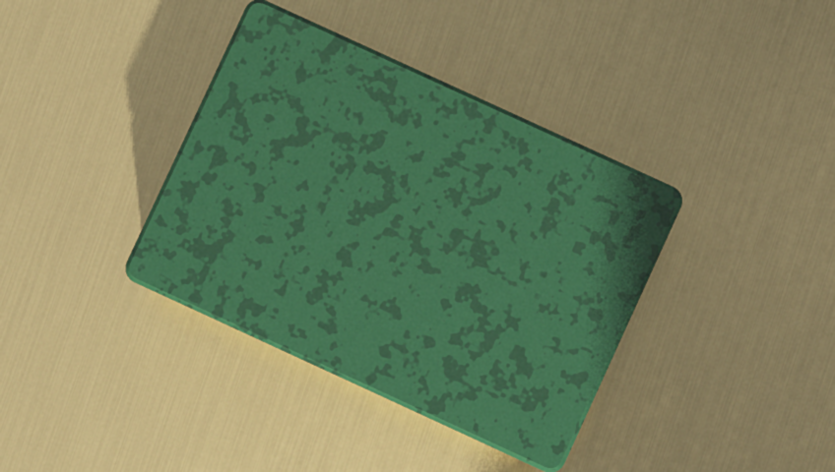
A straight line from the sponge near (404, 235) to the spot at pixel (474, 364) would be 31 millimeters long.
Measured from the camera, the sponge near (404, 235) is 382 millimeters away.
The distance from the camera to the spot at pixel (235, 380) is 410 millimeters.
Looking through the camera, the spot at pixel (575, 402) is about 380 millimeters away.
